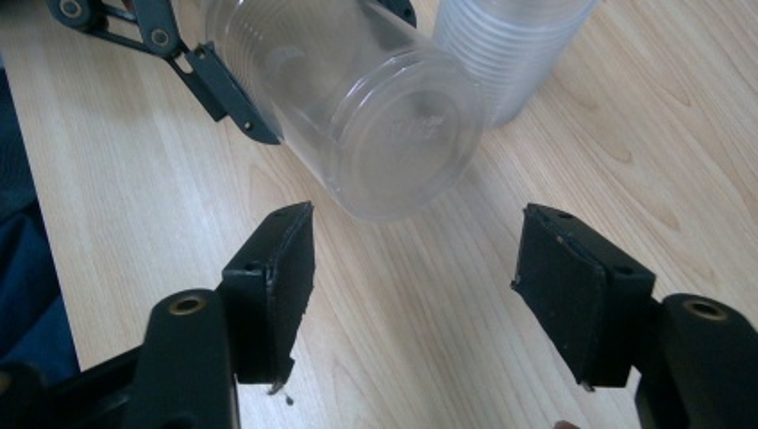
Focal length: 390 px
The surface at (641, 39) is 0.0 cm above the tabletop.
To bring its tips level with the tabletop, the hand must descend 11.9 cm.
